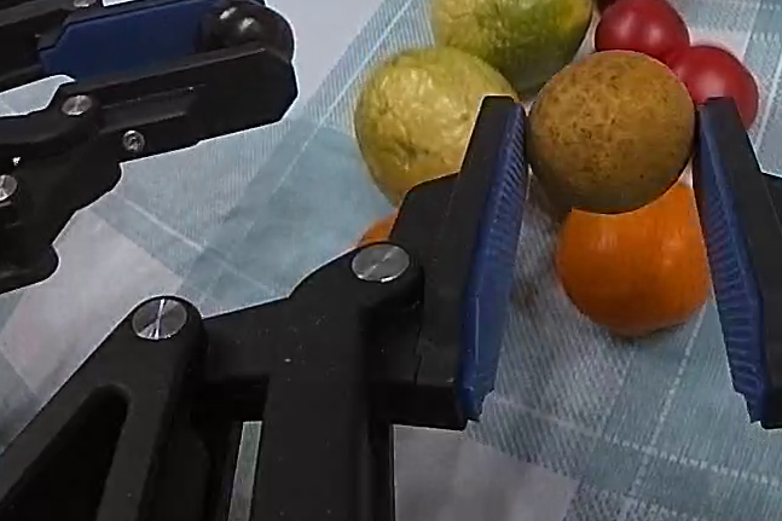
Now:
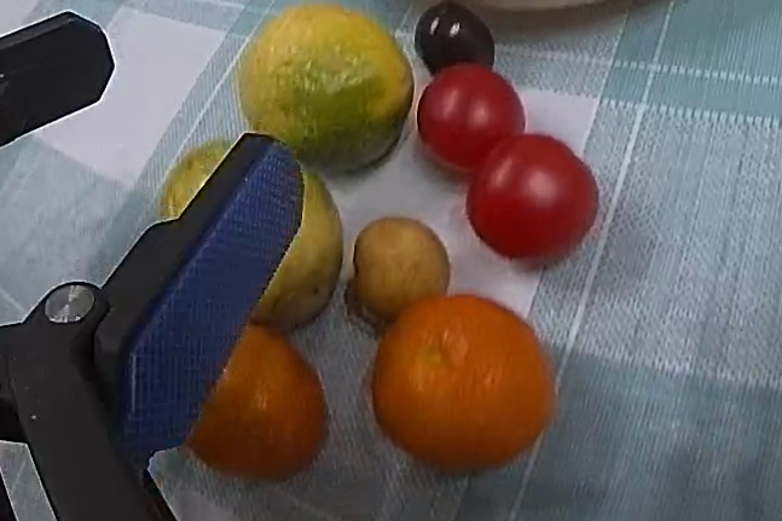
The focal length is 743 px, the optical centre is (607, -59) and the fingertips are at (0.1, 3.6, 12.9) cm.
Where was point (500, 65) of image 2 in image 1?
[666, 0]
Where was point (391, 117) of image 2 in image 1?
[573, 35]
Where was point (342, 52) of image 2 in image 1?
out of view
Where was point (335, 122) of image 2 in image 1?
[527, 34]
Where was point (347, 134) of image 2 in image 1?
[535, 46]
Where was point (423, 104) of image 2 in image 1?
[600, 28]
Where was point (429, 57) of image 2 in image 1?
out of view
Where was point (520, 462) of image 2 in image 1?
[686, 329]
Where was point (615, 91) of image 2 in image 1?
[764, 26]
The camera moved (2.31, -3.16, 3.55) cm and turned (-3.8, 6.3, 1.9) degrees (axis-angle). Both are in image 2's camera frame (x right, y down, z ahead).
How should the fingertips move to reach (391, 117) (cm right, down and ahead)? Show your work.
Match in image 1: (573, 35)
Lens distortion: small
Without the rotation = (573, 35) rotated by (3.8, -6.3, -1.9) degrees = (493, -12)
Shift in y = -12 - 117 = -129 px
Pixels from centre = -12 - (-59) = 47 px
Depth = (focal length * move down - pixels from centre * move ahead) / shift = (743 * (-3.16) - 47 * 3.55) / (-129) = (-2347.88 - 166.85) / (-129) = -2514.73 / (-129) = 19.5 cm
Right of the camera ~ -6.0 cm
Down from the camera ~ 4.9 cm
From the fingertips = (right, down, depth) - fingertips = (-6.0, 4.9, 19.5) - (0.1, 3.6, 12.9) = (-6.1, 1.3, 6.6) cm
Is that point where the fingertips would close? no
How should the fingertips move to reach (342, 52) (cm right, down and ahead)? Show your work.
Match in image 1: out of view, so can't triangulate
Estimated depth ~ 18.1 cm
Right of the camera ~ -6.8 cm
Down from the camera ~ 2.8 cm
From the fingertips = (right, down, depth) - fingertips = (-6.8, 2.8, 18.1) - (0.1, 3.6, 12.9) = (-6.9, -0.8, 5.2) cm
Is that point where the fingertips would close? no
